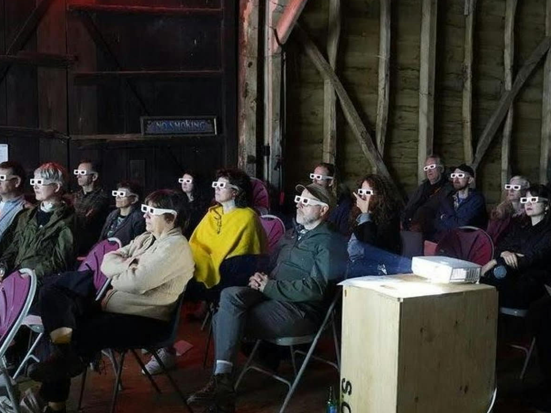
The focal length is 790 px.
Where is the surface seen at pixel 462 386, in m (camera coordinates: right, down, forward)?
(0.91, 0.88, 3.79)

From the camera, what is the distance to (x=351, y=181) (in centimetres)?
868

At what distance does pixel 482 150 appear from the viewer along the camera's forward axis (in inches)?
355

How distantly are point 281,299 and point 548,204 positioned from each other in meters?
1.96

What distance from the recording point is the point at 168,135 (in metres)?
7.99

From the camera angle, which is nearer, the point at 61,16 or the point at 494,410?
the point at 494,410

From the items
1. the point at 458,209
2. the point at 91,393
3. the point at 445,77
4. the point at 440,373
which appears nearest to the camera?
the point at 440,373

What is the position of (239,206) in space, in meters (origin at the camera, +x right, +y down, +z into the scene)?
(-0.23, 0.00, 5.09)

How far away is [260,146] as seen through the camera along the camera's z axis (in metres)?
8.13

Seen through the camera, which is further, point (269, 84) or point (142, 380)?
point (269, 84)

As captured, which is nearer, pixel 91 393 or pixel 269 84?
pixel 91 393

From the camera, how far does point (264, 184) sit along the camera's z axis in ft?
26.0

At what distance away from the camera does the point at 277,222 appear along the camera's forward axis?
587cm

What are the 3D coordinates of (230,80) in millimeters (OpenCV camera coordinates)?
(-457, -1285, 8117)

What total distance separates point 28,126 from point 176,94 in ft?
4.67

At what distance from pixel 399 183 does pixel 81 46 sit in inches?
143

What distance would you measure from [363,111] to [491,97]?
1706 millimetres

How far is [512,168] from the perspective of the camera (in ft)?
30.5

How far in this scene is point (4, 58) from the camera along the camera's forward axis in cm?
741

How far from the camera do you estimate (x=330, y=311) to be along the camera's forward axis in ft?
13.6

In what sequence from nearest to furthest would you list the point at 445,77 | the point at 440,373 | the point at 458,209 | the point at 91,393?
the point at 440,373 < the point at 91,393 < the point at 458,209 < the point at 445,77

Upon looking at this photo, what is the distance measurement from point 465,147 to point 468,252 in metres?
3.96

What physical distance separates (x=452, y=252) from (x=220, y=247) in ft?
5.30
